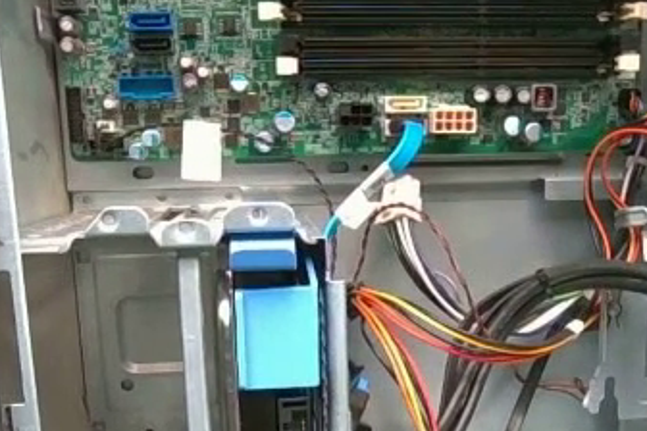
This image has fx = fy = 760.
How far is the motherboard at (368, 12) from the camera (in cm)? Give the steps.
Actual size ≈ 23.9 cm
Edge pixels: (52, 12), (644, 12)
Size in pixels = 644 - 52 = 592 px
Depth = focal length × actual size / size in pixels = 760 × 23.9 / 592 = 30.7 cm
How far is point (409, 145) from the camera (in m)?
0.283
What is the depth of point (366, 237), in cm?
33.9
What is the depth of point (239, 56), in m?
0.313
